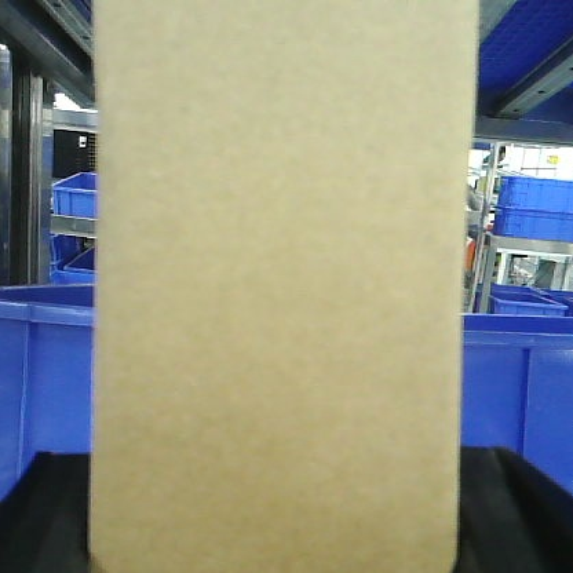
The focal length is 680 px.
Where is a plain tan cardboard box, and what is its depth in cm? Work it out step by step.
Location: (285, 138)
Endpoints: (98, 329), (459, 332)
Apparent size = √((459 - 98)² + (332 - 329)²) = 361 px
Physical size ≈ 4.6 cm
Depth = focal length × physical size / apparent size = 680 × 4.6 / 361 = 8.7 cm
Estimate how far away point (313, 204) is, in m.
0.084
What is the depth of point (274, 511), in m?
0.086
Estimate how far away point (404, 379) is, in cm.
8.6
